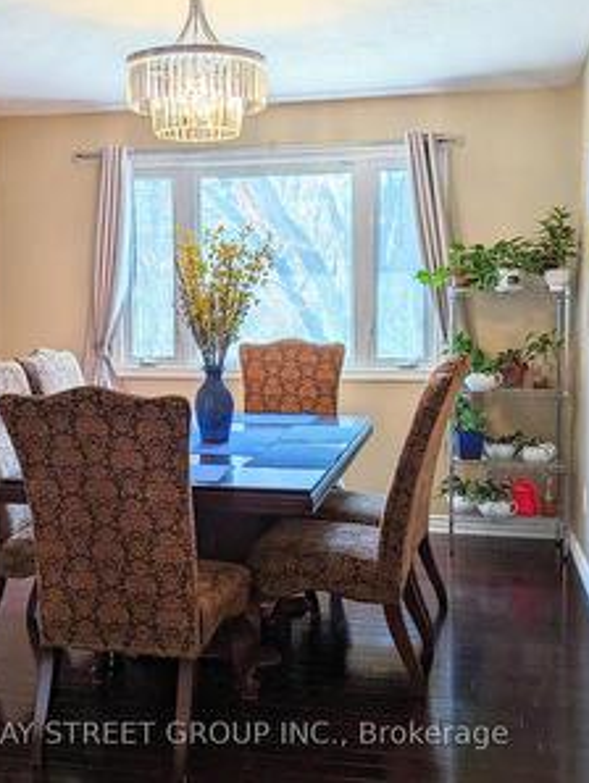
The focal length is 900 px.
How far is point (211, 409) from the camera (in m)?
3.402
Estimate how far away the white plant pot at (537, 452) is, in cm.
439.8
